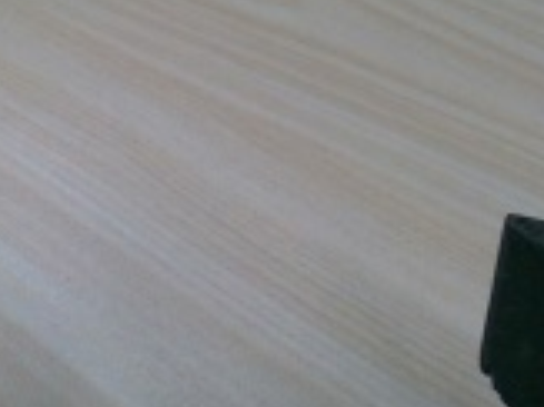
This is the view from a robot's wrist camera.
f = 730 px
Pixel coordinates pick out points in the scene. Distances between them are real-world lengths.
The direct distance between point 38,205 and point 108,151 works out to 2.3 centimetres.
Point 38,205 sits 16.1 centimetres from the camera.
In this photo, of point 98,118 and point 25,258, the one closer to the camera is point 25,258.
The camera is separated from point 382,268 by 16.4 centimetres.
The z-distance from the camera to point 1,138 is 17.2 centimetres.
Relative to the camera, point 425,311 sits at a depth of 15.9 centimetres.
